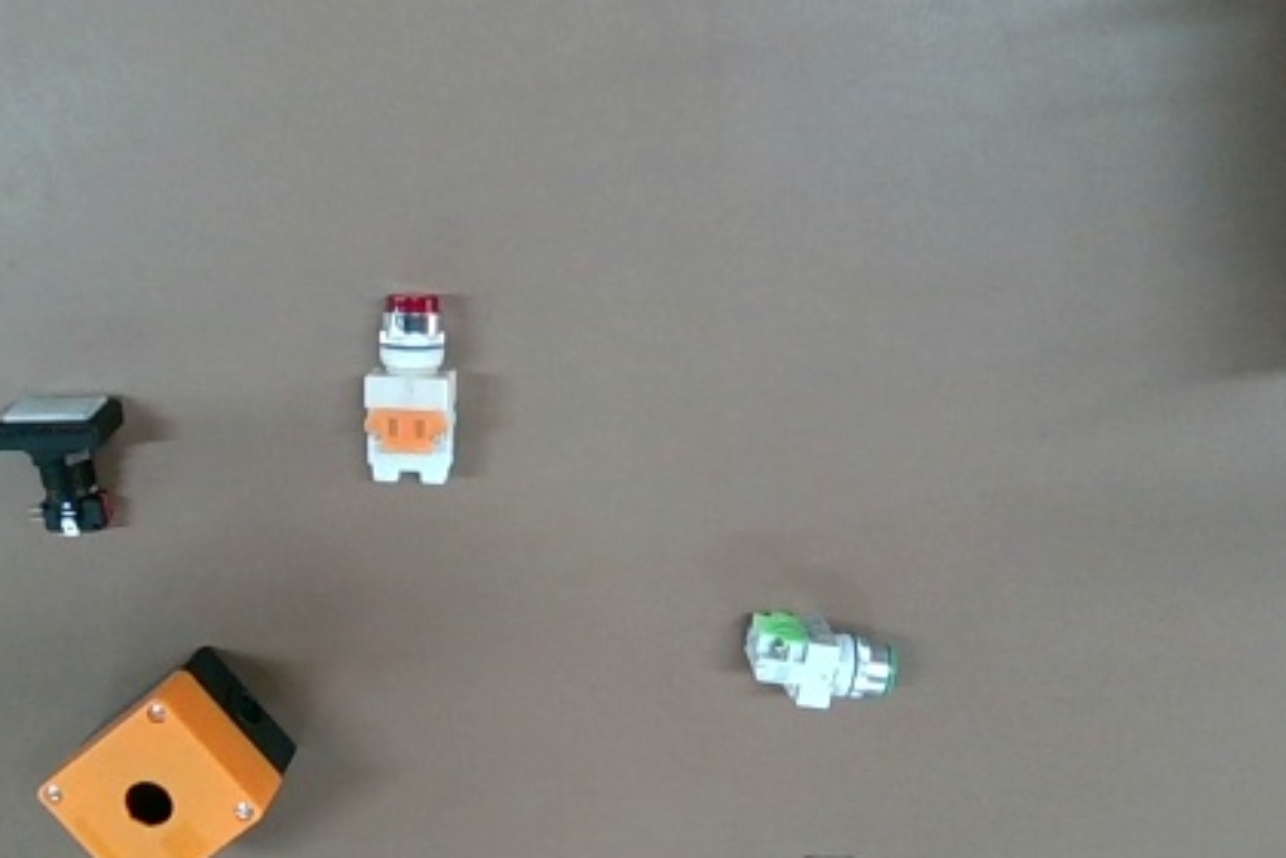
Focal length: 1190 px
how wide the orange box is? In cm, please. 9.7 cm
